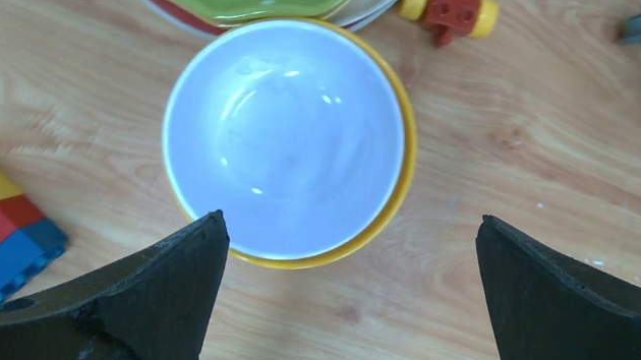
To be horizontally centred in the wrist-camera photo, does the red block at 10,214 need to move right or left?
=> right
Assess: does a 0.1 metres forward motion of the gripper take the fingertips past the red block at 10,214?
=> yep
